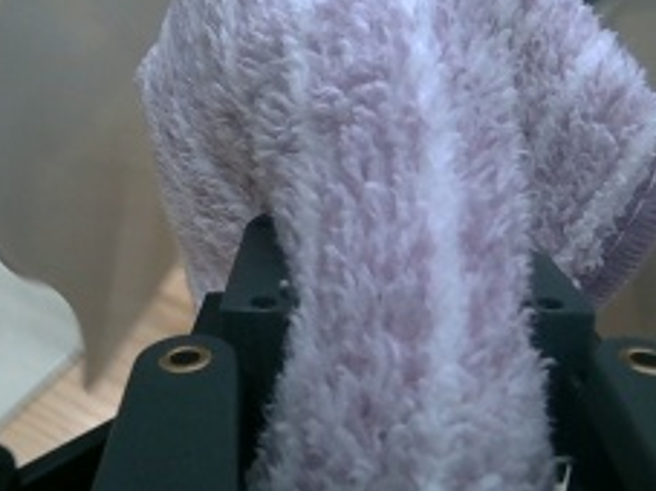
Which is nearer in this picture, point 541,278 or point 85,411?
point 541,278

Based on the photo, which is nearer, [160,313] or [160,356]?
[160,356]

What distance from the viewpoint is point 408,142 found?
7.9 centimetres

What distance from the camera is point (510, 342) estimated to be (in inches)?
2.88

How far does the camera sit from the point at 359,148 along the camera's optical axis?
0.080m

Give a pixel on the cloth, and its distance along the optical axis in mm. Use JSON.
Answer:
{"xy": [411, 226], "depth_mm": 75}

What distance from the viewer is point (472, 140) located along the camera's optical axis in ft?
0.263

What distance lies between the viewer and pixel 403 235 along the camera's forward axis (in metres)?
0.075

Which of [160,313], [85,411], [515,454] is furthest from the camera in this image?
[160,313]

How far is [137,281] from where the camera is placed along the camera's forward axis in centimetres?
25.7

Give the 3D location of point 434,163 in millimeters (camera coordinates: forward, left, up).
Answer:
(78, -13, 10)

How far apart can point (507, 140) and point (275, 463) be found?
0.164 feet

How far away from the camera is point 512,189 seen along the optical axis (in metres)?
0.081

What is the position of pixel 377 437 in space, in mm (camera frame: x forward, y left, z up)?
(67, -5, -20)

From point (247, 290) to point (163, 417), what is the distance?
23mm

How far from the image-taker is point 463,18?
0.086 meters
